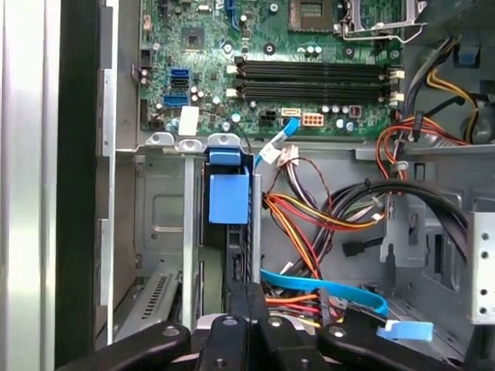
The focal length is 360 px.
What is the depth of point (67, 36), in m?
0.17
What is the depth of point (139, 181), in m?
0.34
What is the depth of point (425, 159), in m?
0.29
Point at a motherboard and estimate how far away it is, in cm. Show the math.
Position in the image: (264, 33)
Opposite edges: (141, 35), (401, 39)
Size in the image = √((401 − 141)² + (39 − 35)²) = 260 px
Actual size ≈ 24.4 cm
Depth = focal length × actual size ÷ size in the image = 360 × 24.4 ÷ 260 = 33.8 cm
